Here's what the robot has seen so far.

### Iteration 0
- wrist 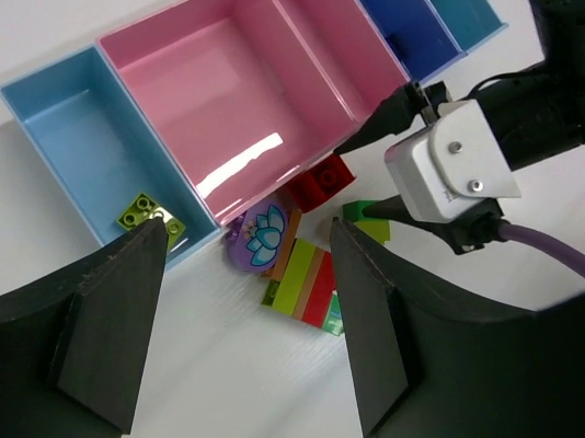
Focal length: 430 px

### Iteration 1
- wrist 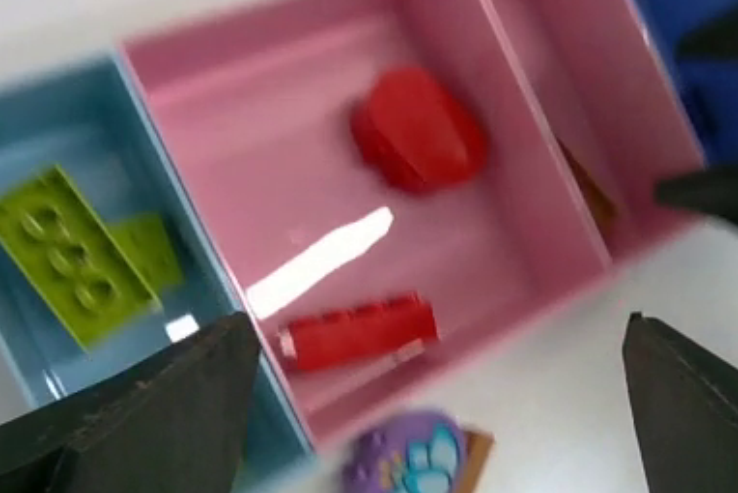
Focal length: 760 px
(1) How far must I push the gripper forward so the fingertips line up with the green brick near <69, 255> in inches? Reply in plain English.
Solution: The gripper's remaining advance to be level with the green brick near <69, 255> is 3.6 inches.
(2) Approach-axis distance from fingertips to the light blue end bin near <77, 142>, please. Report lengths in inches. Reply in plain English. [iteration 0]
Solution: Measured along the approach axis, the fingertips are short of the light blue end bin near <77, 142> by 6.7 inches.
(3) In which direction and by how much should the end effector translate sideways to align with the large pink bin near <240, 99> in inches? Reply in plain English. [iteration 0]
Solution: Centering the tool tip on the large pink bin near <240, 99> calls for a sideways translation of 0.6 inches left.
